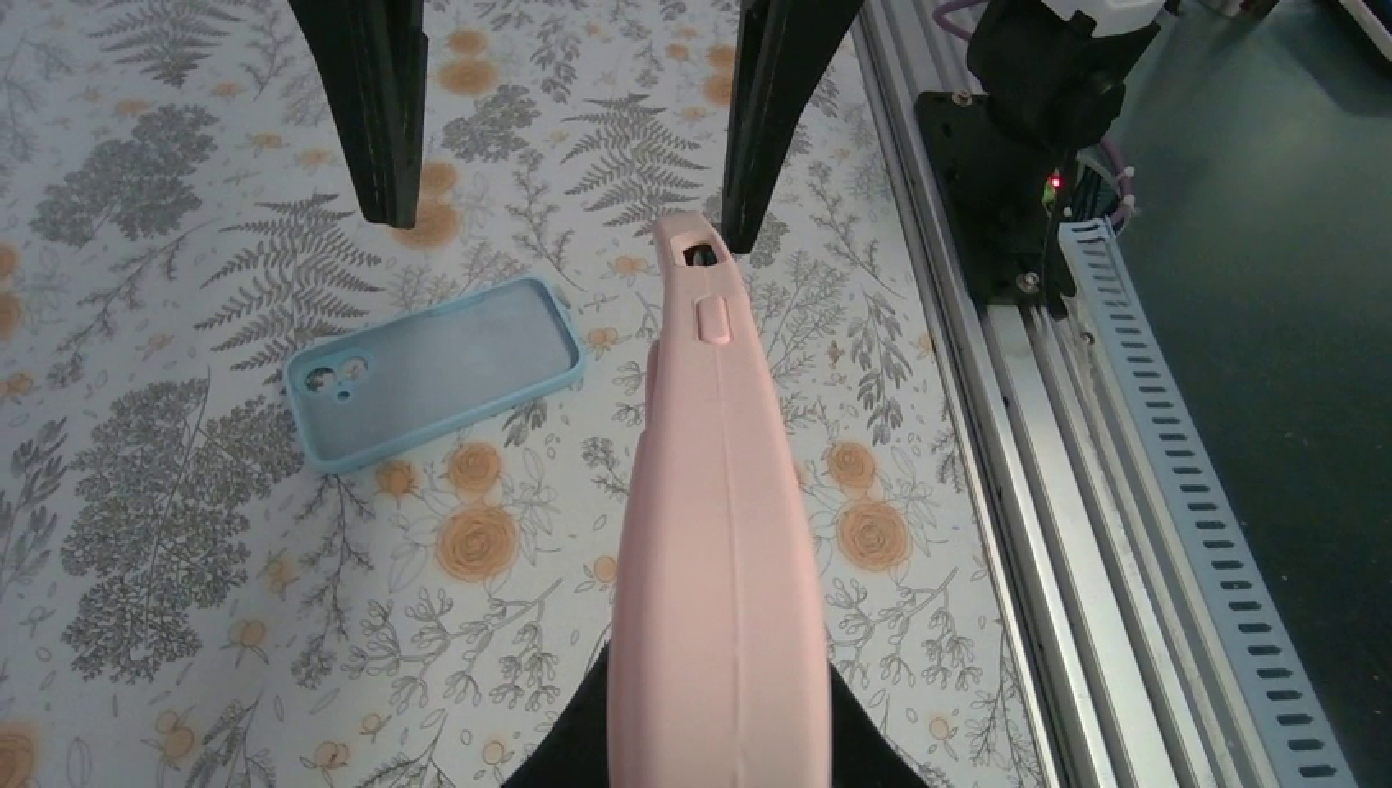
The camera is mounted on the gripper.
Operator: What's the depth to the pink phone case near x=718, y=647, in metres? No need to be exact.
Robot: About 0.06 m.
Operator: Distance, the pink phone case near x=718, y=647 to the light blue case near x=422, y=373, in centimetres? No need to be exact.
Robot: My estimate is 37 cm.
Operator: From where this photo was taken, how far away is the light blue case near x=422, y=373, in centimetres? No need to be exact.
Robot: Depth: 39 cm.
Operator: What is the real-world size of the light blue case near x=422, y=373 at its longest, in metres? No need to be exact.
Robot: About 0.15 m.
